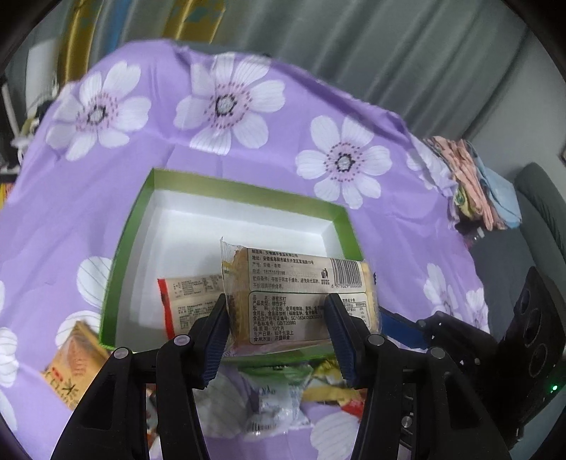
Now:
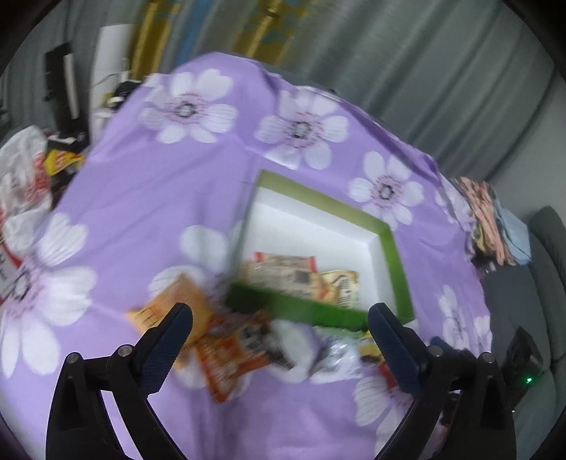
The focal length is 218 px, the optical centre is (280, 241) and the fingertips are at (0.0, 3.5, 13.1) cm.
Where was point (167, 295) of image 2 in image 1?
[63, 354]
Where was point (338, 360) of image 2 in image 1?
[273, 417]
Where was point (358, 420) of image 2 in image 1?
out of view
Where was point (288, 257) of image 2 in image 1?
[201, 278]
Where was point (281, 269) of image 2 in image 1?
[190, 299]
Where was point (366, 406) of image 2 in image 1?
[330, 448]
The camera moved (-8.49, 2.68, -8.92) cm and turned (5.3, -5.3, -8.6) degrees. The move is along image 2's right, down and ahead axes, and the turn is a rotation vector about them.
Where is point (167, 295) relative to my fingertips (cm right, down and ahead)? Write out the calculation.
In image 1: (63, 354)
Lens distortion: too large to triangulate
Depth by eye ≈ 19.8 cm
Right of the camera ≈ -11.7 cm
Down from the camera ≈ 5.5 cm
From the fingertips = (right, down, depth) − fingertips = (-11.7, 5.5, 19.8) − (0.0, 3.5, 13.1) = (-11.7, 2.0, 6.7) cm
Between the fingers? no
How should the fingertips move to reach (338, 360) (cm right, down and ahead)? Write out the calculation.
In image 1: (273, 417)
Lens distortion: too large to triangulate
Depth by eye ≈ 21.9 cm
Right of the camera ≈ 6.6 cm
Down from the camera ≈ 13.8 cm
From the fingertips = (right, down, depth) − fingertips = (6.6, 13.8, 21.9) − (0.0, 3.5, 13.1) = (6.6, 10.3, 8.8) cm
Between the fingers? no
